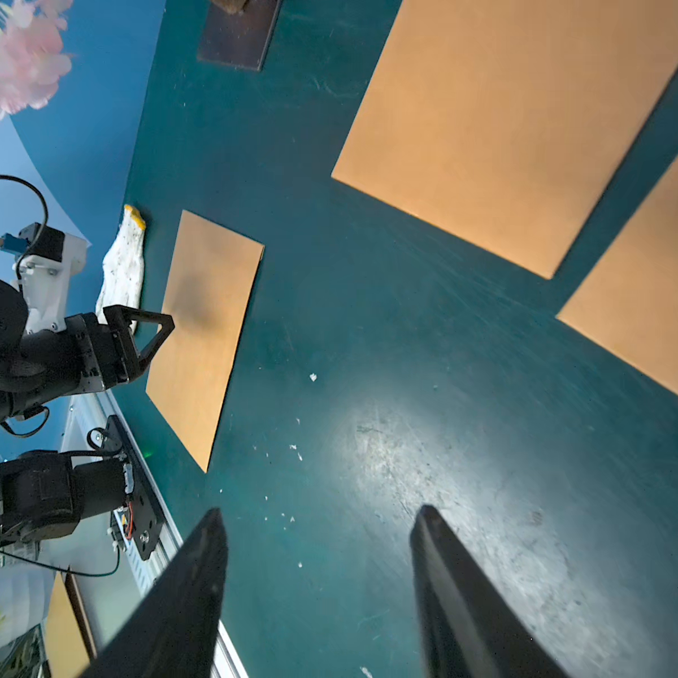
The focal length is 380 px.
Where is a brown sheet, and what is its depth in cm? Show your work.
Position in the image: (215, 260)
Edges: (172, 428), (223, 228)
Span in the image = sqrt((223 - 172)^2 + (428 - 228)^2) = 206 px
True span: about 23.5 cm
Depth = focal length * true span / span in the image = 380 * 23.5 / 206 = 43.3 cm
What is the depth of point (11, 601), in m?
0.691
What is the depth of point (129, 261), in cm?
56.9
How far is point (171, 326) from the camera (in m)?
0.385
